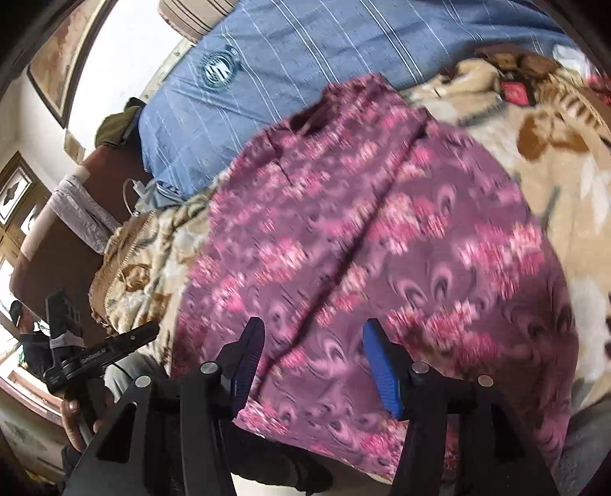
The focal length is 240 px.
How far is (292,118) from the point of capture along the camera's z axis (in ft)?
1.249

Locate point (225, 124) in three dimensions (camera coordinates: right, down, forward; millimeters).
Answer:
(-211, -343, 493)

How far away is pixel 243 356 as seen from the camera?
0.275ft

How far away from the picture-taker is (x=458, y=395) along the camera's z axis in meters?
0.058

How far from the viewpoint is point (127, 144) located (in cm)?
67.6

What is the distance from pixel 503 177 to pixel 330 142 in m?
0.273

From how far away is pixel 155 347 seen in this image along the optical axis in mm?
335

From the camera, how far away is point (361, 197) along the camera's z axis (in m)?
0.205

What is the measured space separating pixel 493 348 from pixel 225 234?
0.332 m

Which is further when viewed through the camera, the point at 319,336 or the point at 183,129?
the point at 183,129

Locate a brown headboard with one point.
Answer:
(57, 244)

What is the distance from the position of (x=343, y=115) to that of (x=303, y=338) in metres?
0.372

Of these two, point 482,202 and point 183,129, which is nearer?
point 482,202

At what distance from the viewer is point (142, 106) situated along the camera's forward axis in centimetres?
68.6

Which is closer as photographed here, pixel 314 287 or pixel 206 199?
pixel 314 287

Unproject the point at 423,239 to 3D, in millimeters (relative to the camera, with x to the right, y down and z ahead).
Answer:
(82, -16, 157)

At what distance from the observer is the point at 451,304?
0.428 ft
